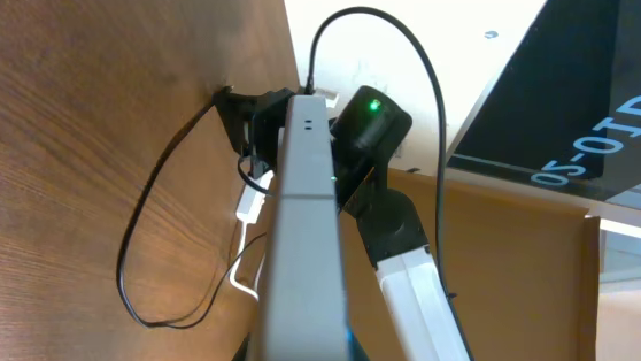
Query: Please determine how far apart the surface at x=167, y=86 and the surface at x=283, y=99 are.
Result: 4.7in
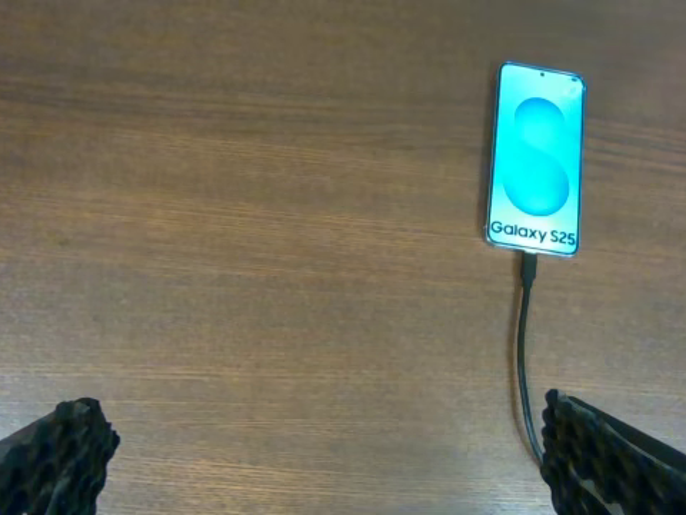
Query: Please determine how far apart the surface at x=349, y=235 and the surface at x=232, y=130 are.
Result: 4.4in
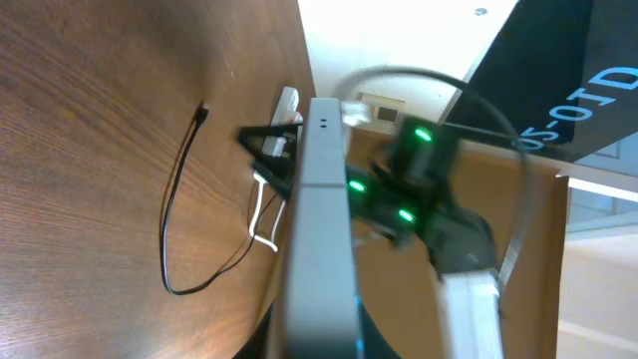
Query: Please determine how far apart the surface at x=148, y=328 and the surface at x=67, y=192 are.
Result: 9.4in
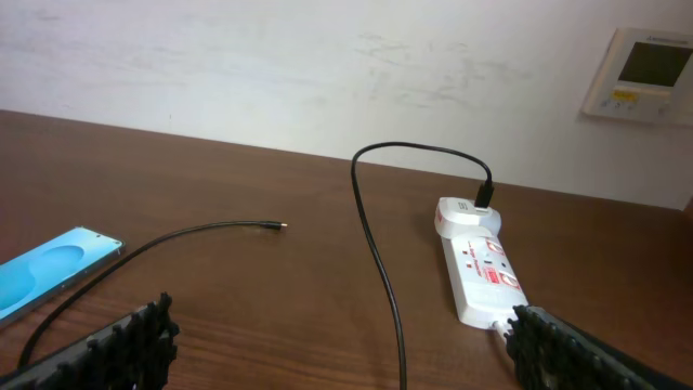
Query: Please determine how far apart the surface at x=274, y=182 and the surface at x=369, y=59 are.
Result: 9.6in
